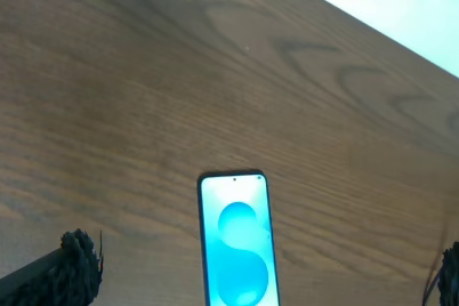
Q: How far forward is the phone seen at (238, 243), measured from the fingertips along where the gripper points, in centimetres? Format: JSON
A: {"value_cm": 21.0}
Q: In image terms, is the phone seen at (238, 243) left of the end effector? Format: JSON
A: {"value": true}
